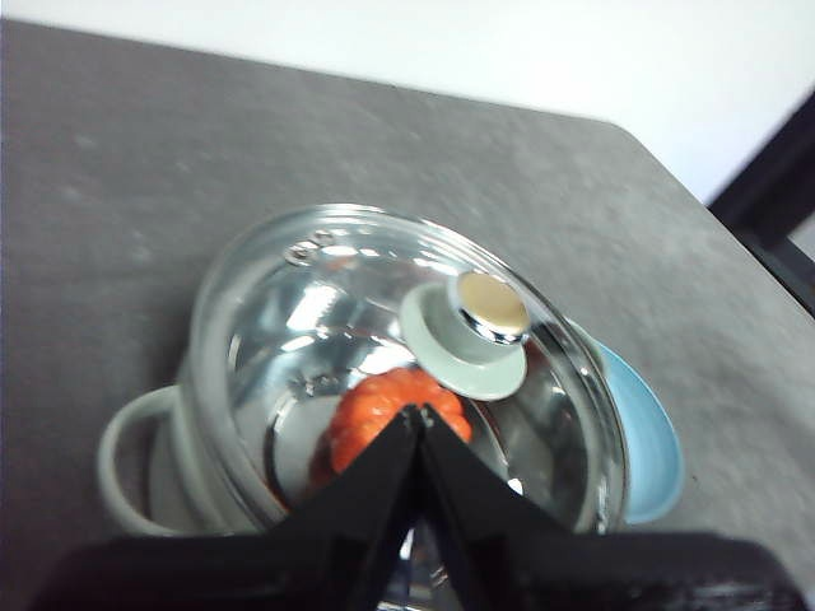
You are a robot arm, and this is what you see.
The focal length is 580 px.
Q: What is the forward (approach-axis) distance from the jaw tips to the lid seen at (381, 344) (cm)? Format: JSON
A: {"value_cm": 23.7}
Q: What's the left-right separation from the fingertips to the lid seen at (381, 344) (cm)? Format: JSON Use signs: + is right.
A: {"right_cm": -2.4}
